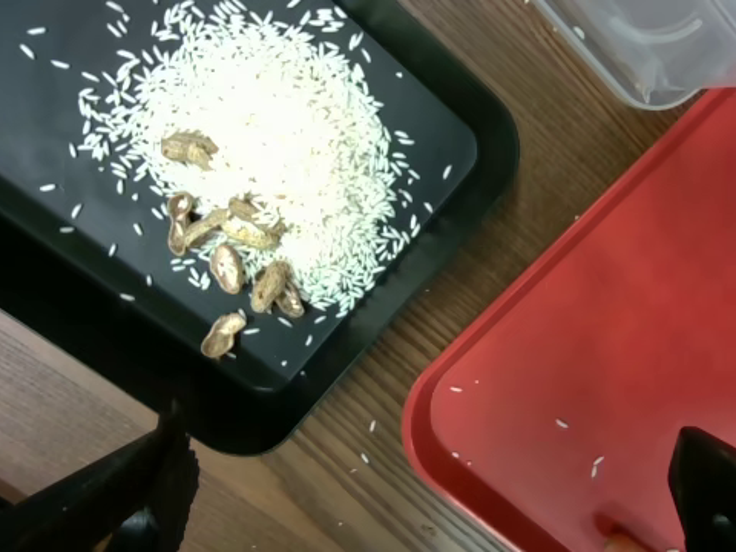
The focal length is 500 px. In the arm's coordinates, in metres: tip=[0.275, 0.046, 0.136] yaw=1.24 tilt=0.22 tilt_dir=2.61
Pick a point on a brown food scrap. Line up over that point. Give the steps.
Brown food scrap: at (220, 342)
Spot straight below the gripper: (418, 288)
Error right in the image ≈ -0.095 m
Error up in the image ≈ -0.032 m
Image right, in the arm's axes = (cos(yaw), sin(yaw)) = (cos(1.24), sin(1.24)) = (0.325, 0.946)
Image up, in the arm's axes = (-sin(yaw), cos(yaw)) = (-0.946, 0.325)
Move = error right × image right + error up × image up = -0.095 × (0.325, 0.946) + (-0.032) × (-0.946, 0.325) = (-0.001, -0.100) m
Goal = tip + move = (0.275, 0.046) + (-0.001, -0.100) = (0.274, -0.054) m
Length of the move = √((-0.001)² + (-0.100)²) = 0.100 m
Lined up before the move (within 0.02 m)? 0.100 ≥ 0.02, so no
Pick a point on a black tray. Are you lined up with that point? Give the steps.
Black tray: at (49, 276)
Spot straight below the gripper: (418, 288)
Error right in the image ≈ -0.164 m
Error up in the image ≈ 0.002 m
Image right, in the arm's axes = (cos(yaw), sin(yaw)) = (cos(1.24), sin(1.24)) = (0.325, 0.946)
Image up, in the arm's axes = (-sin(yaw), cos(yaw)) = (-0.946, 0.325)
Move = error right × image right + error up × image up = -0.164 × (0.325, 0.946) + 0.002 × (-0.946, 0.325) = (-0.055, -0.154) m
Goal = tip + move = (0.275, 0.046) + (-0.055, -0.154) = (0.220, -0.108) m
Length of the move = √((-0.055)² + (-0.154)²) = 0.164 m
Lined up (within 0.02 m)? 0.164 ≥ 0.02, so no
